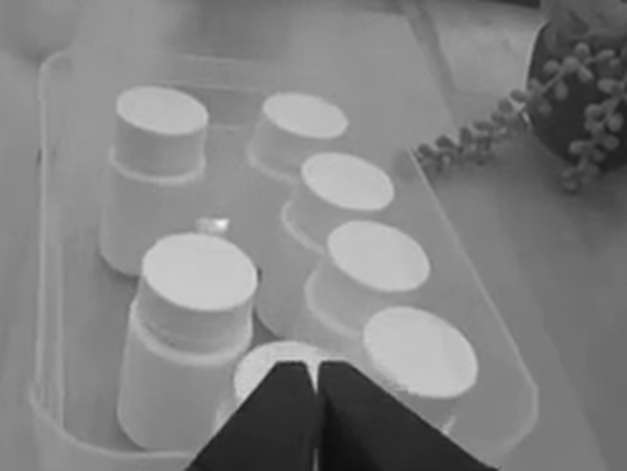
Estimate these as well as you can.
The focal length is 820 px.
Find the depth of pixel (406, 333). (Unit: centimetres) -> 24.4 cm
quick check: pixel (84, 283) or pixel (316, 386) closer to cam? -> pixel (316, 386)
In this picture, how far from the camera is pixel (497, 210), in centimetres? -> 45.4 cm
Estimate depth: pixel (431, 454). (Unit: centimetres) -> 7.7 cm
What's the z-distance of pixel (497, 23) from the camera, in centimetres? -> 66.3 cm
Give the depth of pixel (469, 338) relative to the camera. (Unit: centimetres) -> 26.0 cm
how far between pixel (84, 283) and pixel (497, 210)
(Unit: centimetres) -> 23.1 cm
